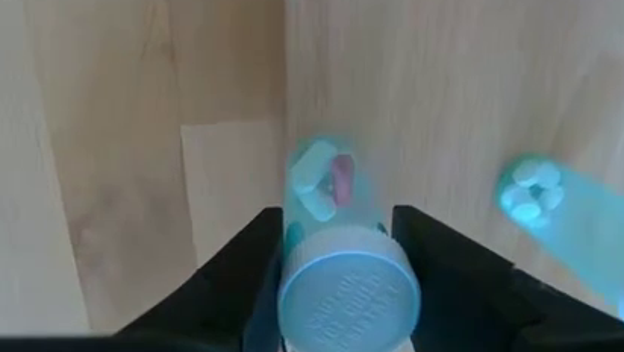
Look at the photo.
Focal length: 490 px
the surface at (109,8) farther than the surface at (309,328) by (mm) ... 73
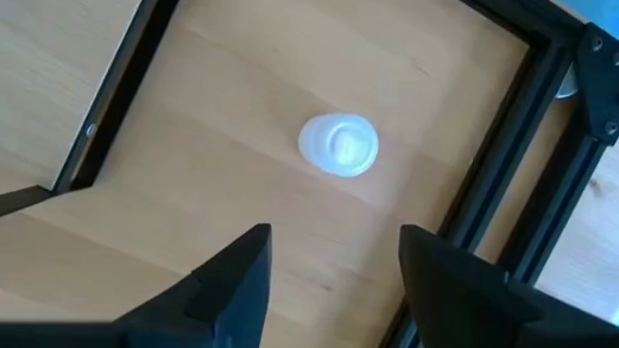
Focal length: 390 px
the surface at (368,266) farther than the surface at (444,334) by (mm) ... 193
